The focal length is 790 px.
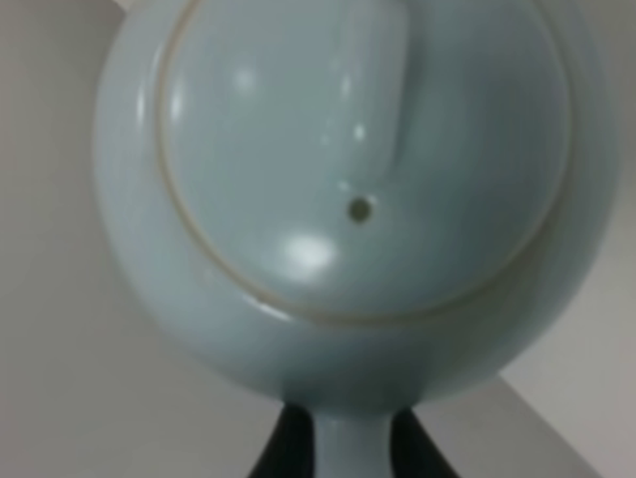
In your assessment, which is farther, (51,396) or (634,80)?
(51,396)

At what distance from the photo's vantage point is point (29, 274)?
14.55 inches

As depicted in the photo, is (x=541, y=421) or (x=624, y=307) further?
(x=541, y=421)

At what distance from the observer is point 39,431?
351mm

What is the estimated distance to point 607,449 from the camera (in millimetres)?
341

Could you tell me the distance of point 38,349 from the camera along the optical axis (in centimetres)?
36.1

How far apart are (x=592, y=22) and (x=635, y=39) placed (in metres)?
0.01

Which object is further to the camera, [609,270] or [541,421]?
[541,421]

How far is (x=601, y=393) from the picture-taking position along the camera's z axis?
1.046 ft

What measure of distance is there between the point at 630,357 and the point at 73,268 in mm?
245

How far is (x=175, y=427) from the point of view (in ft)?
1.19

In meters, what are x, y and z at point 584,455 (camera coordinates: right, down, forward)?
(0.120, 0.097, 0.358)

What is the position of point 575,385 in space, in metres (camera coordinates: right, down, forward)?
(0.106, 0.061, 0.327)

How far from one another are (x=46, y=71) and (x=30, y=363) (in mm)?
143

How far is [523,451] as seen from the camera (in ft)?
1.22

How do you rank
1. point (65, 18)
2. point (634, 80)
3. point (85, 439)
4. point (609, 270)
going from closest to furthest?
point (634, 80) < point (609, 270) < point (85, 439) < point (65, 18)

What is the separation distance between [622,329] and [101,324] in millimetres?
226

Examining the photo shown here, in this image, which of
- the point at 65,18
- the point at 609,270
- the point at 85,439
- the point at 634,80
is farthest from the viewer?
the point at 65,18

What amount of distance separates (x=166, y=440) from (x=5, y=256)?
4.42 inches

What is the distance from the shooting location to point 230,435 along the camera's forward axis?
367 mm

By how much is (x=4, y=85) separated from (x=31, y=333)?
12.3cm

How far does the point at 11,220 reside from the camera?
1.229 ft

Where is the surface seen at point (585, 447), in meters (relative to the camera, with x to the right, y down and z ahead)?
(0.119, 0.092, 0.352)
